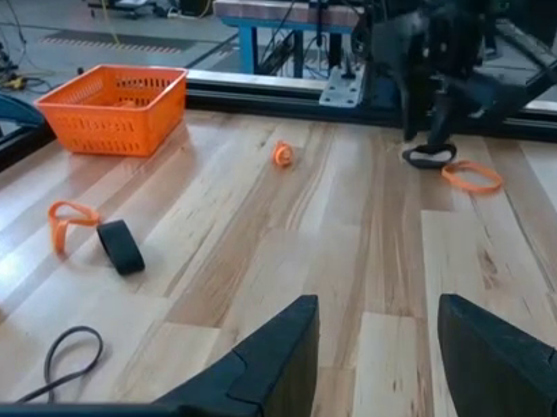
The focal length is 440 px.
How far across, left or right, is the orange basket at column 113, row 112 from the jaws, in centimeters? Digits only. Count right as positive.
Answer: -23.7
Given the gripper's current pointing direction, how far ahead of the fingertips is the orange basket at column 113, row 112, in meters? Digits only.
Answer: 0.346
